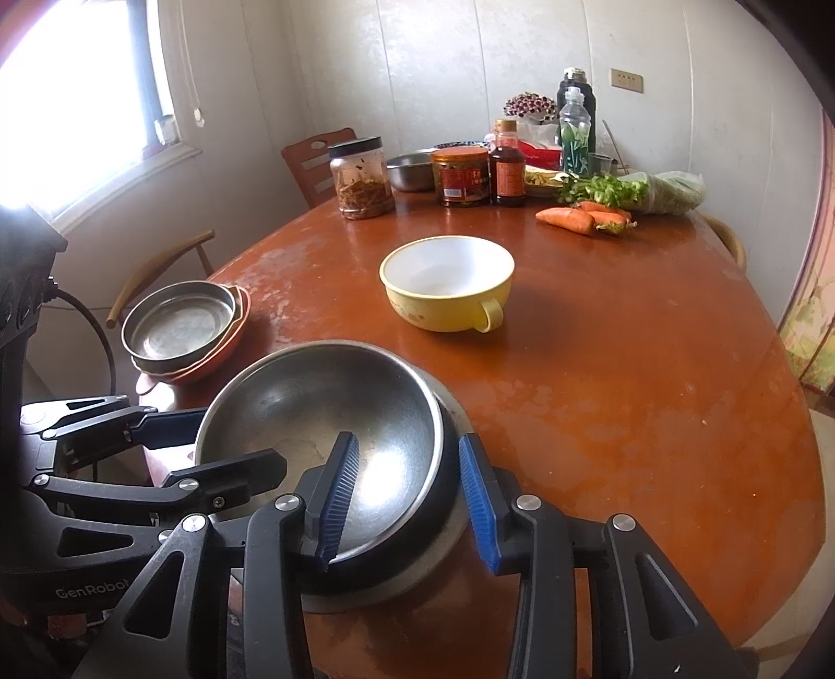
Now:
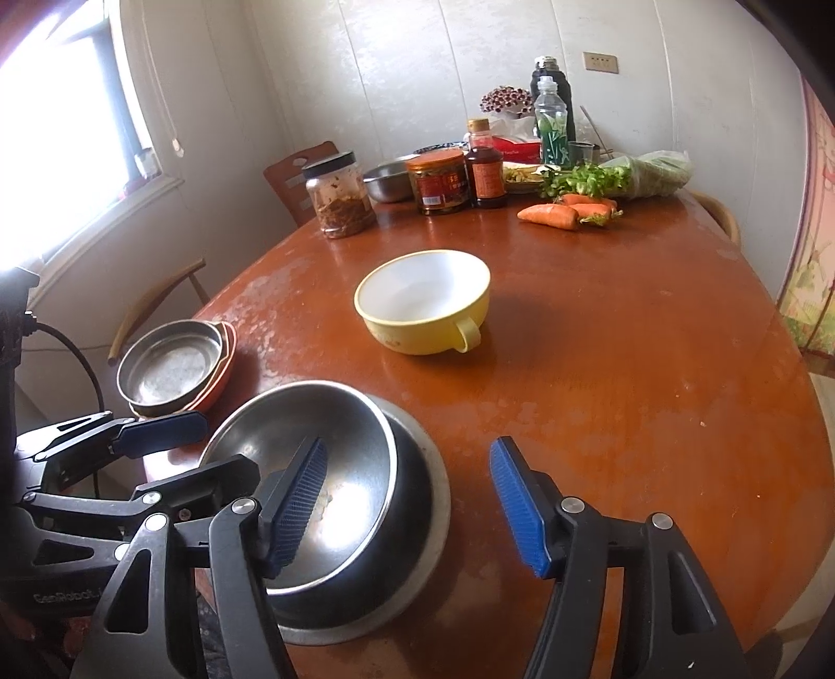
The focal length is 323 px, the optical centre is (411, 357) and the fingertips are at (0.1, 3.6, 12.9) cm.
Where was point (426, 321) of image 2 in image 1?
[452, 297]
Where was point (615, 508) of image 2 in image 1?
[620, 495]
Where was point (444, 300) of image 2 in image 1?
[465, 283]
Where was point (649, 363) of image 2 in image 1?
[655, 365]
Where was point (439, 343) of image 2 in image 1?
[461, 322]
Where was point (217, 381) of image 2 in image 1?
[228, 342]
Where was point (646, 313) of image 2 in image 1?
[653, 319]
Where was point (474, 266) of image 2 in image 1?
[498, 253]
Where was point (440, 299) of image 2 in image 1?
[461, 282]
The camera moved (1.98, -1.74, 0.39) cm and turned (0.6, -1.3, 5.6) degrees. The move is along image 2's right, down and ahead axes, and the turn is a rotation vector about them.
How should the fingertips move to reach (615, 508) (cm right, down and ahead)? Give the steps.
Same point in image 1: (620, 495)
Lens distortion: too large to triangulate
Depth ≈ 14.1 cm
Right of the camera ≈ 11.6 cm
Down from the camera ≈ 8.6 cm
Offset = (right, down, depth) - fingertips = (11.6, 8.6, 14.1) - (0.1, 3.6, 12.9) = (11.5, 5.0, 1.2) cm
If I closed now, would that point be between the fingertips? no
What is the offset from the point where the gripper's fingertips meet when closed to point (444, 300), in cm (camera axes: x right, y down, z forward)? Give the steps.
Same point in image 1: (465, 283)
Lens distortion: too large to triangulate
Depth ≈ 30.0 cm
Right of the camera = (x - centre x) * depth / focal length = (444 - 411) * 30.0 / 323 = 3.1 cm
Down from the camera = (y - centre y) * depth / focal length = (300 - 357) * 30.0 / 323 = -5.3 cm
Offset = (right, down, depth) - fingertips = (3.1, -5.3, 30.0) - (0.1, 3.6, 12.9) = (3.0, -8.9, 17.1) cm
If I closed now, would that point be between the fingertips? no
